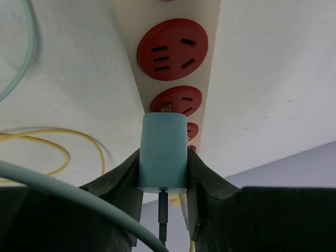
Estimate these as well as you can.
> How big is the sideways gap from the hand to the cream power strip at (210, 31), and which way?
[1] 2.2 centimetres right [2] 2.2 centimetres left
1
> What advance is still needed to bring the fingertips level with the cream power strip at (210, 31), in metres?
0.005 metres.
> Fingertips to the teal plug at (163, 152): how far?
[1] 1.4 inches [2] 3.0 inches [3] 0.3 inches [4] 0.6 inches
1
